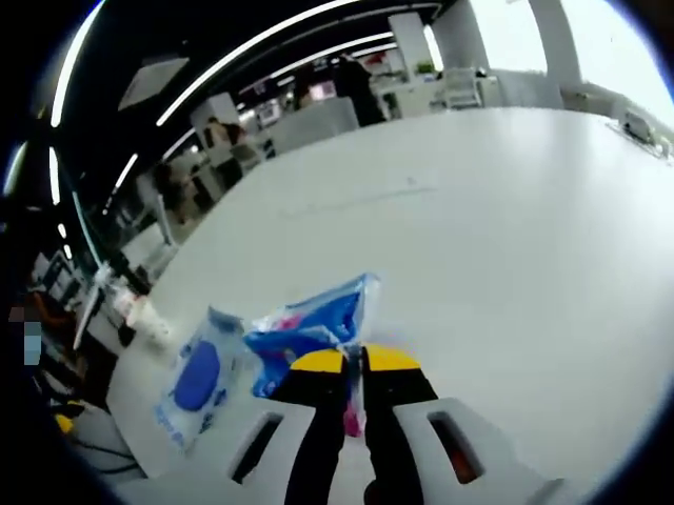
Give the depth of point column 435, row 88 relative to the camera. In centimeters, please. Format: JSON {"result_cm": 236.2}
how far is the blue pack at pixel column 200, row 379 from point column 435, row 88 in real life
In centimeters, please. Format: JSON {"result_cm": 349.2}
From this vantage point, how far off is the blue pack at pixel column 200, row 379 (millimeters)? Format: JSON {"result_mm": 195}
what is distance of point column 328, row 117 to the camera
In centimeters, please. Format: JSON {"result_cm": 92.1}
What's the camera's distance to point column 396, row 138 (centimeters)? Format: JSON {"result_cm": 60.3}
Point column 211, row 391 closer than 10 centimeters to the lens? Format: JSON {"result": false}
